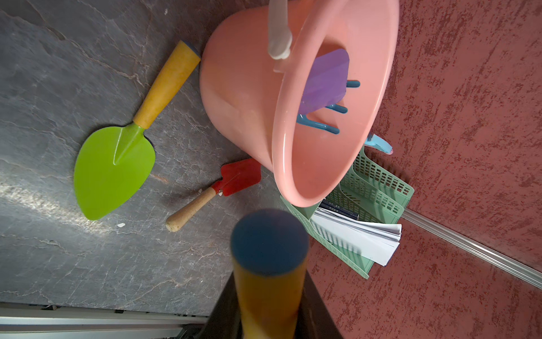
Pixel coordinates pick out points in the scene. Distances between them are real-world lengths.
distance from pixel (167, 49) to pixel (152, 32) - 0.8 inches.
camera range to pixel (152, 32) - 8.0 inches.
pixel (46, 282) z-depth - 8.7 inches.
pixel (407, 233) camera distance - 31.1 inches.
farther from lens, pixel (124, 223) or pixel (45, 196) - Pixel (124, 223).
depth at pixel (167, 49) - 8.6 inches.
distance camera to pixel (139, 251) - 11.5 inches.
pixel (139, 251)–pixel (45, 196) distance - 5.5 inches.
